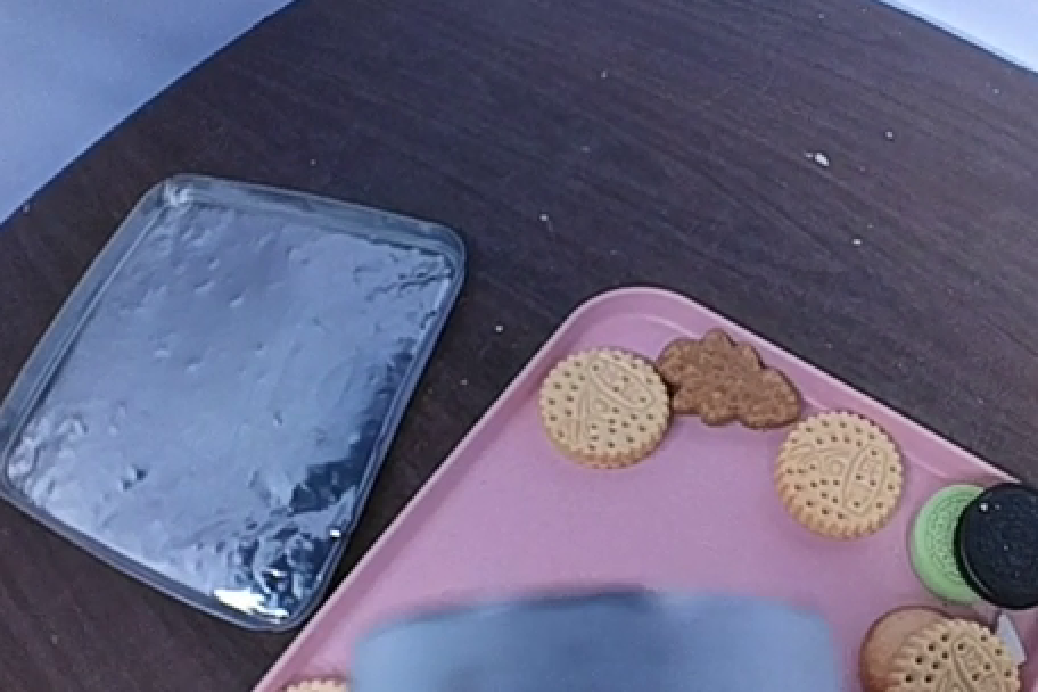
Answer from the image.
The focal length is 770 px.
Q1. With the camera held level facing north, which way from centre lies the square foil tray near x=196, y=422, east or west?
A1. west

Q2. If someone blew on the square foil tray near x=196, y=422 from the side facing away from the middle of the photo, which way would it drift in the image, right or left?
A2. right

